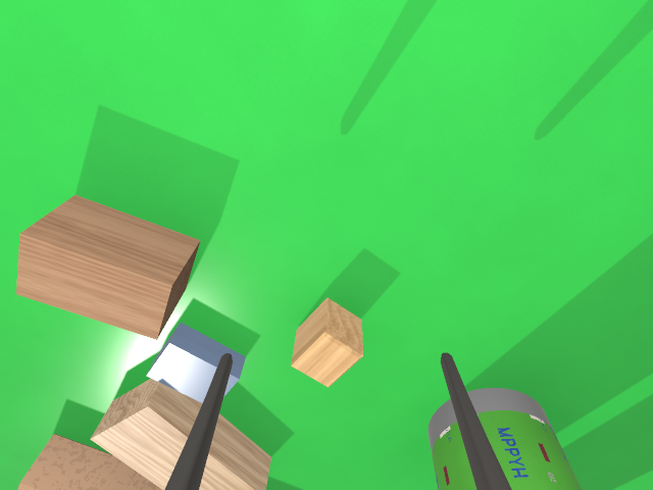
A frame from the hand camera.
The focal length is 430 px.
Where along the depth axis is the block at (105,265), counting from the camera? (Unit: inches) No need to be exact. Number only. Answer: 6
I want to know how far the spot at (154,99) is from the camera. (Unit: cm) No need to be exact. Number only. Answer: 17
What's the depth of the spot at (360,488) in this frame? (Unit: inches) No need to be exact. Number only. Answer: 11
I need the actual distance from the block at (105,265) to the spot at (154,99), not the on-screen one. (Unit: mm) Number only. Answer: 67
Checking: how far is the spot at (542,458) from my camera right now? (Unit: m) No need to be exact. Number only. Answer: 0.20
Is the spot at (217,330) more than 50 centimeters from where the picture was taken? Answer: No.
